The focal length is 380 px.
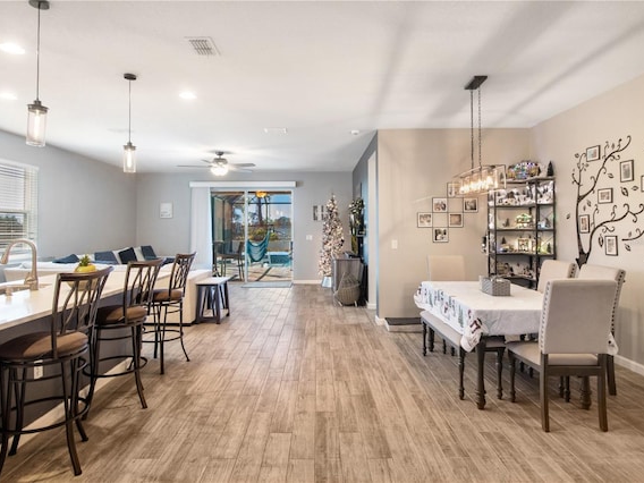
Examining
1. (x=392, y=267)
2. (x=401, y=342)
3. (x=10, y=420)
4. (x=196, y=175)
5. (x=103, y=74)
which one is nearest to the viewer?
(x=10, y=420)

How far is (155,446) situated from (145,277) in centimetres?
142

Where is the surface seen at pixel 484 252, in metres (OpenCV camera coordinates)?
(2.24, 0.15, 5.36)

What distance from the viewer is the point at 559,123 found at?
4.76 metres

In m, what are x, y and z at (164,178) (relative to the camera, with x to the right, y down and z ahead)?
(-3.76, -1.50, 8.96)

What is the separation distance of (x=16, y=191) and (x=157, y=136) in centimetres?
226

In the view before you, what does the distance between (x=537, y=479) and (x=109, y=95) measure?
4.80 metres

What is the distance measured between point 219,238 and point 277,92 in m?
5.83

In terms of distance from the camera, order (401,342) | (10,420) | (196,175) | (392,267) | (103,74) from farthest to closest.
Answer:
1. (196,175)
2. (392,267)
3. (401,342)
4. (103,74)
5. (10,420)

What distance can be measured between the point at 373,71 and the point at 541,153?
295cm

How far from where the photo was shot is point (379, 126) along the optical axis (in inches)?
205

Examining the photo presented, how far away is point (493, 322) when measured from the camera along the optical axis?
9.44 ft

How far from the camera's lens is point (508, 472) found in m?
2.16

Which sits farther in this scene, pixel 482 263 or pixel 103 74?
pixel 482 263

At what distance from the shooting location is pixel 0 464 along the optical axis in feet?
6.19

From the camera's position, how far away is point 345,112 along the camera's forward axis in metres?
4.62

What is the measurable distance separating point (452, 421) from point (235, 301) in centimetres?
507

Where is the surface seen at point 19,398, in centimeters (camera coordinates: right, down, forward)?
(-175, 91, 213)

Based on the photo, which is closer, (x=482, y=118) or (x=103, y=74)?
(x=103, y=74)

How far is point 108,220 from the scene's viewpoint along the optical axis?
25.4 feet

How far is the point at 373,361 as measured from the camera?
3.86 metres

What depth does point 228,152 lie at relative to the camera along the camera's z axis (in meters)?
6.77

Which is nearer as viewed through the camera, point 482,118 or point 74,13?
point 74,13
